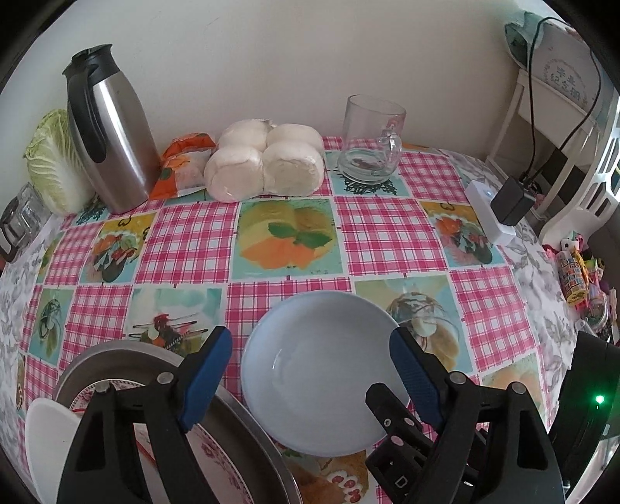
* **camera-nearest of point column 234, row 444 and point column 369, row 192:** point column 234, row 444
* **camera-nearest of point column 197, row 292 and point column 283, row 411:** point column 283, row 411
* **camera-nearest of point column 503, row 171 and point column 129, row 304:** point column 129, row 304
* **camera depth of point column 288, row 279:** 9 inches
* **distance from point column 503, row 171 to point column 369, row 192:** 18 inches
